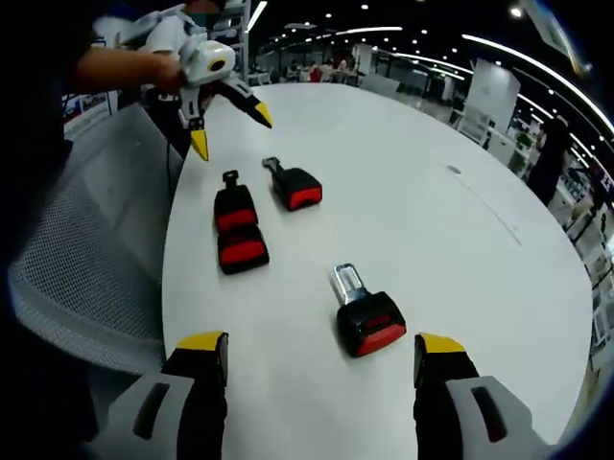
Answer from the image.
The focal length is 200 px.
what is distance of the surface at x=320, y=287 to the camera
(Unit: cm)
Approx. 20.0 centimetres.

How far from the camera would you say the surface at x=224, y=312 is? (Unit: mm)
Approx. 174 millimetres.

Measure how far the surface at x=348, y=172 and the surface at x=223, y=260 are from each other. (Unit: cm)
Approx. 26.3 centimetres.

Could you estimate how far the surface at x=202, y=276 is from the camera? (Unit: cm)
Approx. 19.8 centimetres.

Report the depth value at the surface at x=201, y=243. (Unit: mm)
Approx. 227 millimetres.

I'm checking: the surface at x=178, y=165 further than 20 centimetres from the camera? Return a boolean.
True

